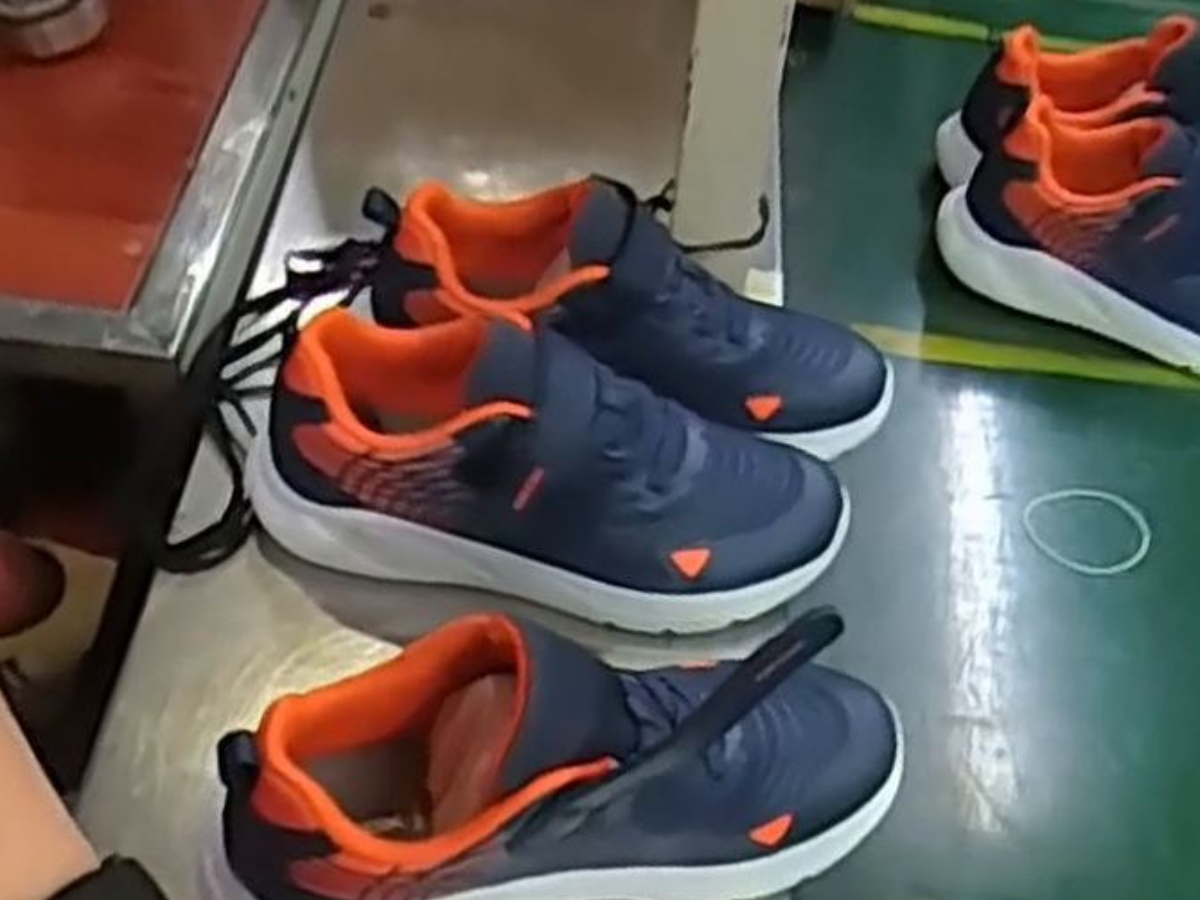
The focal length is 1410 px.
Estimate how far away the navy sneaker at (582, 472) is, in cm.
58.1
